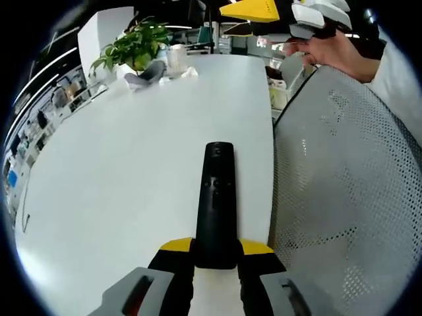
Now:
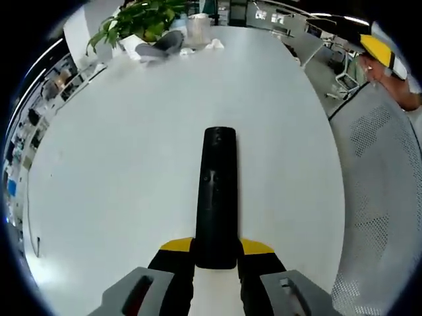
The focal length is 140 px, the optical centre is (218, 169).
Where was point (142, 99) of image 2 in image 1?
[118, 119]
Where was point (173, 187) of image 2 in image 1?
[112, 176]
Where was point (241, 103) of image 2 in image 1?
[179, 119]
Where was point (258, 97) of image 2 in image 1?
[197, 113]
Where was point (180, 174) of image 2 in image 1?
[118, 168]
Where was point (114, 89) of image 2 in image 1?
[105, 109]
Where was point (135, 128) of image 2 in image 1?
[106, 139]
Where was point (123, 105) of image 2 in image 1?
[106, 122]
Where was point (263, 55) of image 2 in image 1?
[230, 78]
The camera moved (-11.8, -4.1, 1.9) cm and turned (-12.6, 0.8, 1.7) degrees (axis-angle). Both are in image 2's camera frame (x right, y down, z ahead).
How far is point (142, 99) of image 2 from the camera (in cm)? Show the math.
Same point in image 1: (118, 119)
Lens distortion: too large to triangulate
Estimated depth ≈ 21.9 cm
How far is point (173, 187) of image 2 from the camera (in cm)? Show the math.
Same point in image 1: (112, 176)
Lens distortion: too large to triangulate
Estimated depth ≈ 14.8 cm
